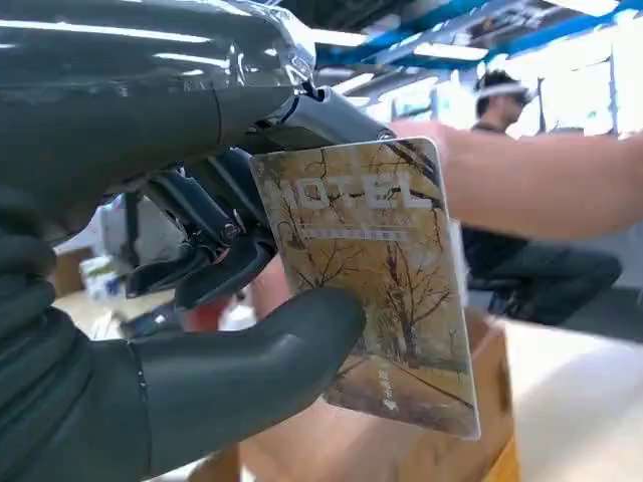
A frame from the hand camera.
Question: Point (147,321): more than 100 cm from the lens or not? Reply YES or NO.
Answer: NO.

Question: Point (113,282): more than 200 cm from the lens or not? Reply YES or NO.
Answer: NO.

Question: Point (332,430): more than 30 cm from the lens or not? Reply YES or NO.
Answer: NO.

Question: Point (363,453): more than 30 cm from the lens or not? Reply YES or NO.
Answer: NO.

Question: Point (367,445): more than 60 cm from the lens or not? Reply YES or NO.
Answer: NO.

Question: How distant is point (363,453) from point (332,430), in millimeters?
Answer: 29 mm.

